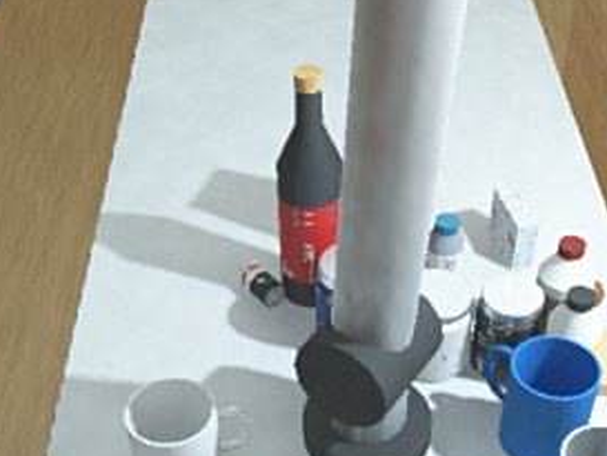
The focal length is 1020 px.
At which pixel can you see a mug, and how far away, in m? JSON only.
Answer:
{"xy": [178, 421], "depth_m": 1.075}

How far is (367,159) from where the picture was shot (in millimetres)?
812

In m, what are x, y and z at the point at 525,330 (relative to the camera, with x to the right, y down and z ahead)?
(0.238, 0.110, 1.085)

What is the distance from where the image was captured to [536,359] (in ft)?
3.473

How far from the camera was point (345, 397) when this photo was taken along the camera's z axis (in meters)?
0.970

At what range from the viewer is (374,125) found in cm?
79.1

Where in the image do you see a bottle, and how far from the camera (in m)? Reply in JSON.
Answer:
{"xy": [307, 190], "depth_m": 1.137}

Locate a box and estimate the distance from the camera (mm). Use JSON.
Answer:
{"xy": [512, 228], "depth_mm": 1268}

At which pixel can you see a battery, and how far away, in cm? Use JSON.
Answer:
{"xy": [261, 283], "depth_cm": 123.7}

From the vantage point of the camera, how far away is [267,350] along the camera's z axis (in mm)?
1190

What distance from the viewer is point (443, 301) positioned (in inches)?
43.35

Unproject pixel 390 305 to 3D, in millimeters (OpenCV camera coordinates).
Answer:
(78, 70, 908)

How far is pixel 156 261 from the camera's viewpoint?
132.2cm

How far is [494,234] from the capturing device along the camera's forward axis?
1333 mm
